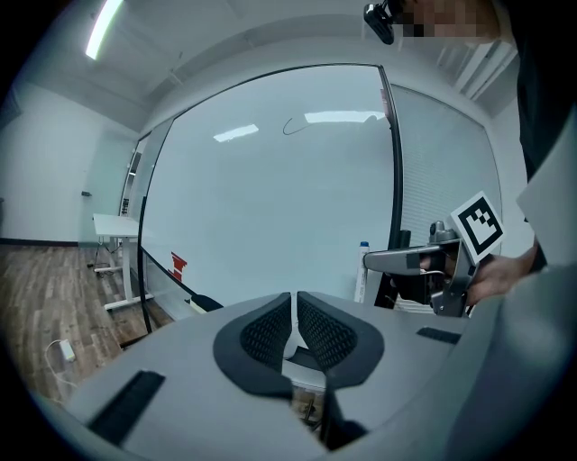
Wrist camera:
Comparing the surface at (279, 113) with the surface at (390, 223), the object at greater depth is the surface at (279, 113).
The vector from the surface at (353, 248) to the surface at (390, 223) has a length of 9.5 centimeters.
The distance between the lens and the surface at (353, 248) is 26.3 centimeters.
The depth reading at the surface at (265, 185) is 33.9 centimeters.
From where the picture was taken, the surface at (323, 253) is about 28.3 centimeters away.
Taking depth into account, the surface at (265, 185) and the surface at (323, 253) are 22.0 centimeters apart.
